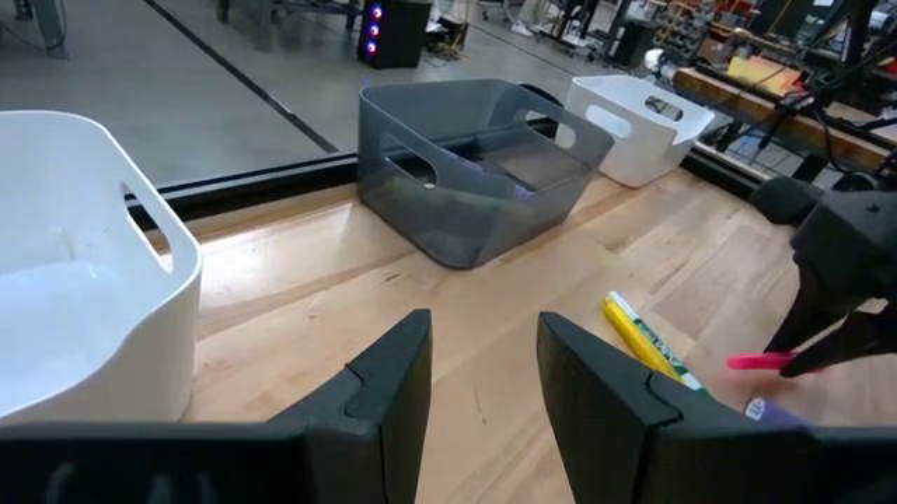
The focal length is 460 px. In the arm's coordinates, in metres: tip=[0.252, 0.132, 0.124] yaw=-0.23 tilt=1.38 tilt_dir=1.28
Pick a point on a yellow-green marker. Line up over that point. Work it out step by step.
Yellow-green marker: at (648, 340)
Spot straight below the gripper: below the picture
Offset right in the picture ≈ 0.156 m
Offset up in the picture ≈ 0.145 m
Picture right, in the arm's axes = (cos(yaw), sin(yaw)) = (cos(-0.23), sin(-0.23)) = (0.974, -0.228)
Picture up, in the arm's axes = (-sin(yaw), cos(yaw)) = (0.228, 0.974)
Move = offset right × picture right + offset up × picture up = 0.156 × (0.974, -0.228) + 0.145 × (0.228, 0.974) = (0.185, 0.106) m
New position = tip + move = (0.252, 0.132) + (0.185, 0.106) = (0.437, 0.238) m
Length of the move = √(0.185² + 0.106²) = 0.213 m
Already lined up (within 0.02 m)? 0.213 ≥ 0.02, so no
